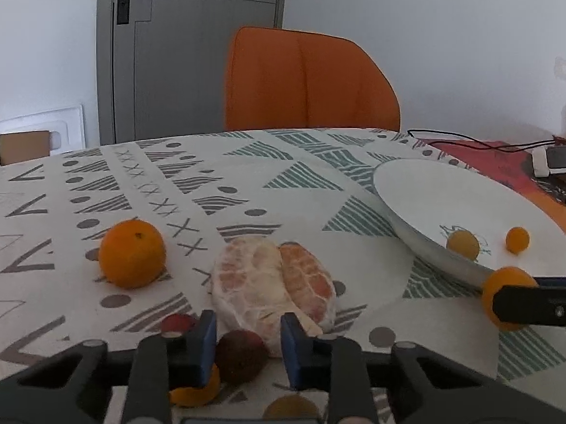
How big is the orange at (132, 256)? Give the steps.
Physical size ≈ 3.9 cm
Opposite edges: (123, 221), (140, 286)
Apparent size = sqrt((140 - 123)^2 + (286 - 221)^2) = 67 px
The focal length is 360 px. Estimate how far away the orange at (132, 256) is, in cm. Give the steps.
Distance from the camera = focal length * physical size / apparent size = 360 * 3.9 / 67 = 21.0 cm
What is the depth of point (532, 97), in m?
0.663
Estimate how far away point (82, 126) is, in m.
1.399
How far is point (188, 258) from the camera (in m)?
0.236
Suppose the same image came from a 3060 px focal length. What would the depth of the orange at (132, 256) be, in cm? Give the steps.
Distance from the camera = focal length * physical size / apparent size = 3060 * 3.9 / 67 = 178.1 cm
